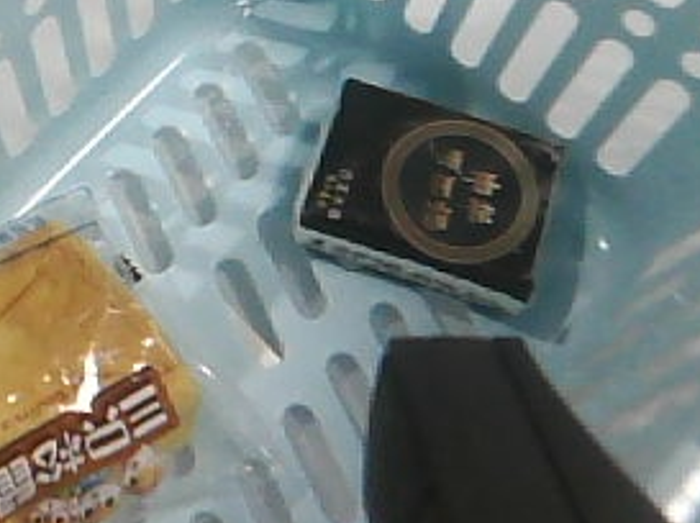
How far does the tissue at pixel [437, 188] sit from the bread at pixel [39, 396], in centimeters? My estimate is 13.9cm.
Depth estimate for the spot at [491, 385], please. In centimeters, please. Roughly 10.9cm.
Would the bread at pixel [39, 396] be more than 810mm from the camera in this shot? No.
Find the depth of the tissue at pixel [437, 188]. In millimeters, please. 395mm or so.
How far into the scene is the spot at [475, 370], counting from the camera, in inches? It's roughly 4.4in from the lens.
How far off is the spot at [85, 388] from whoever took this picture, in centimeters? I'd estimate 33.6cm.
